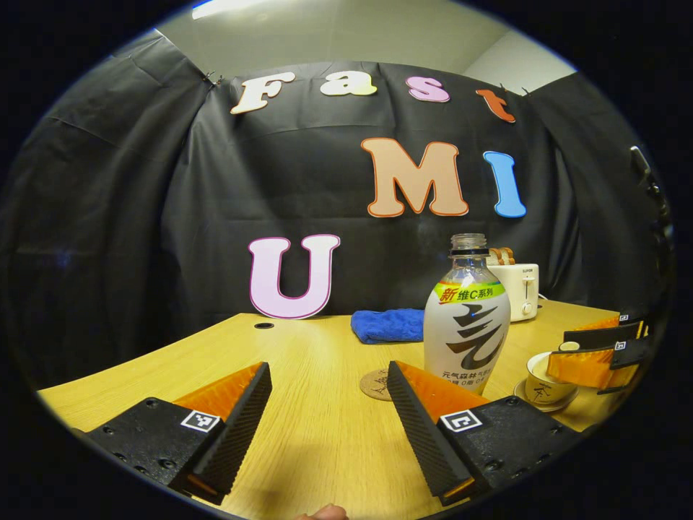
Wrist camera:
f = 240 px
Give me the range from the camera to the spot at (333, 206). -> It's 27.2 in away.
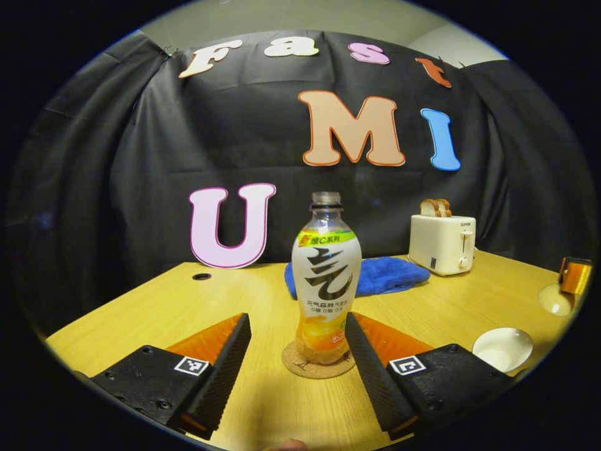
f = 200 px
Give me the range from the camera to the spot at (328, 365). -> It's 6.4 in away.
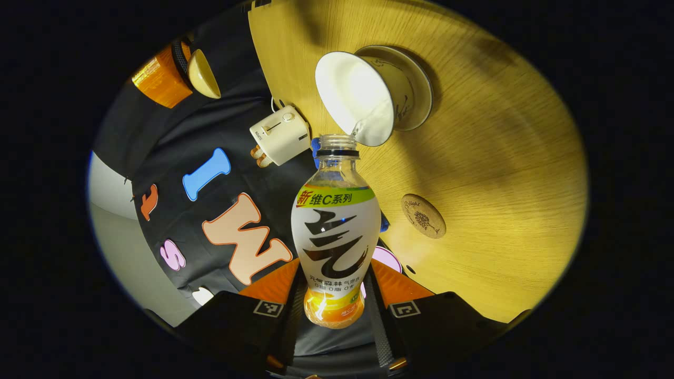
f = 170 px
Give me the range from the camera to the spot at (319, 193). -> It's 3.7 in away.
